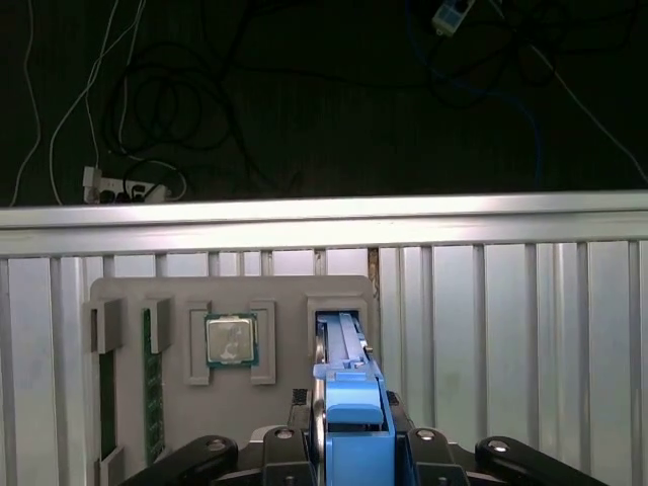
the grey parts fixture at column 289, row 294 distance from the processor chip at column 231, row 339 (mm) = 51
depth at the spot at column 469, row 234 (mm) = 302
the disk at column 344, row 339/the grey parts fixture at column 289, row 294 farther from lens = grey parts fixture
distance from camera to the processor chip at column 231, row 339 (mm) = 281
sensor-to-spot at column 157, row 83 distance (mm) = 1125
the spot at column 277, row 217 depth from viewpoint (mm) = 300
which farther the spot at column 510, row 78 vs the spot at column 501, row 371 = spot at column 510, row 78
